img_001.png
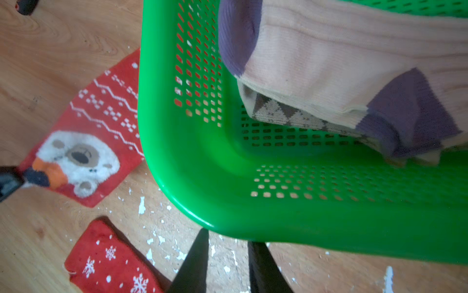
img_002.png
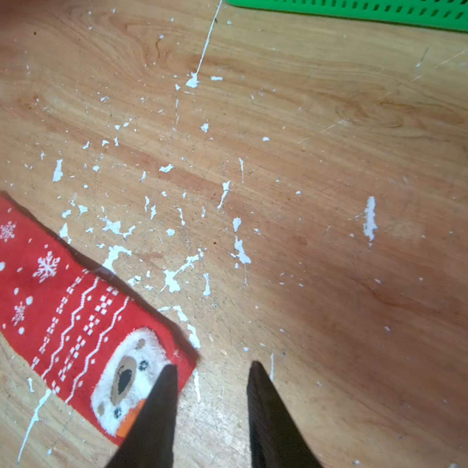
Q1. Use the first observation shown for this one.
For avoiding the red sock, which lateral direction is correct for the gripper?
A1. right

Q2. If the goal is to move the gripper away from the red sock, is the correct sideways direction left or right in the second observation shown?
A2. right

